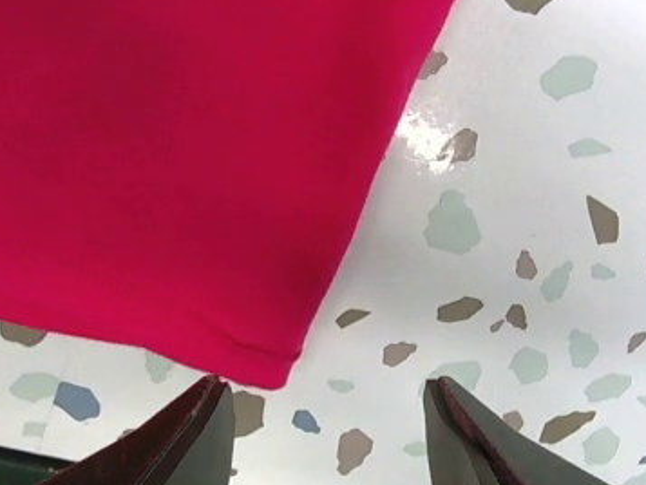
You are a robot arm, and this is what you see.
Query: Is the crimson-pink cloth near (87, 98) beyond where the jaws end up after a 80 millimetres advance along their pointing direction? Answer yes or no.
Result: No.
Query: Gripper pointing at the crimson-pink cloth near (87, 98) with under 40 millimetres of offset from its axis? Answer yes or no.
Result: No.
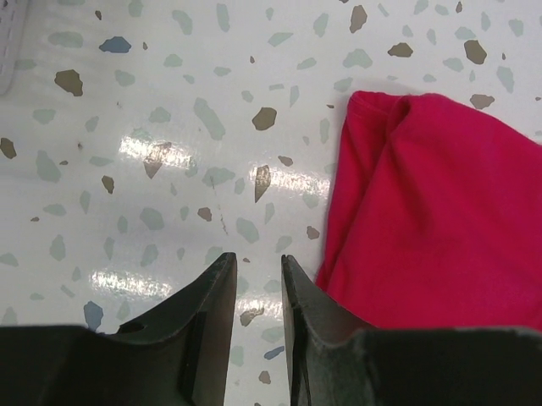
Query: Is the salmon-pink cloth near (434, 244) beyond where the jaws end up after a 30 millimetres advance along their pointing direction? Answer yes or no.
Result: Yes.
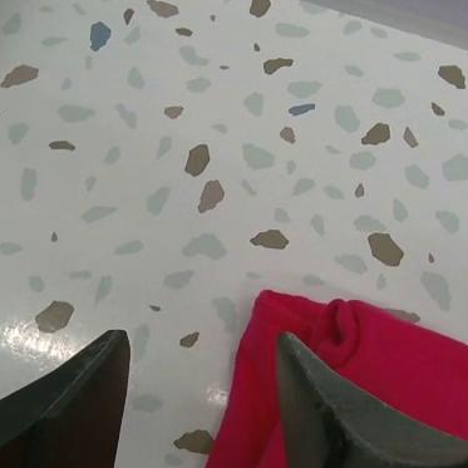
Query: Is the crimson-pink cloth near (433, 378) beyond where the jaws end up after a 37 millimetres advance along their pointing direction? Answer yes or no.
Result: No.
